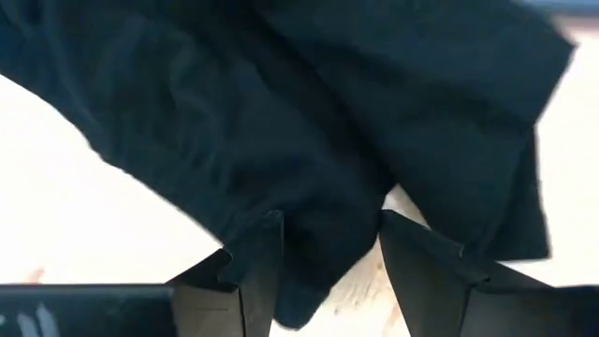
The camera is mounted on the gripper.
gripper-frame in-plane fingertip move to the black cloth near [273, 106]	left by 2 centimeters / up by 4 centimeters
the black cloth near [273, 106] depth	11 centimeters
